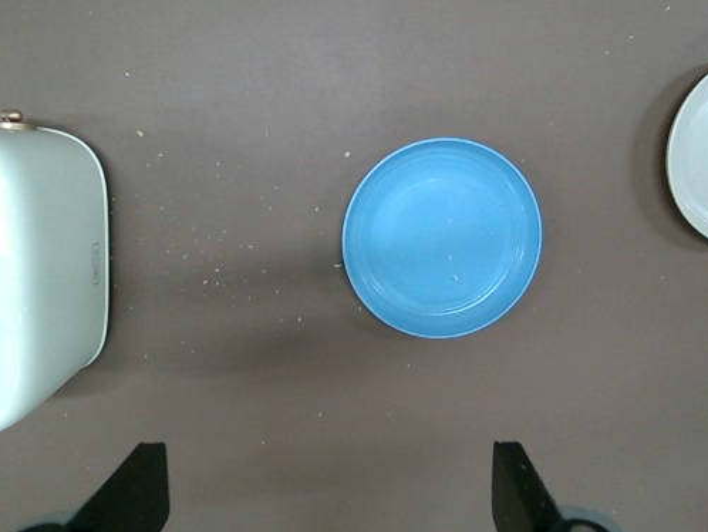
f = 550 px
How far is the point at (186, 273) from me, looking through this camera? 21.6 inches
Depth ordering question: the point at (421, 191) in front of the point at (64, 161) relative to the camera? Nope
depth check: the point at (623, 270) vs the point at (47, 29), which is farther The point at (623, 270)
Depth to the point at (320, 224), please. 21.6 inches
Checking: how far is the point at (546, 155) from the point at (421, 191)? 5.3 inches
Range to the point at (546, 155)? 21.6 inches
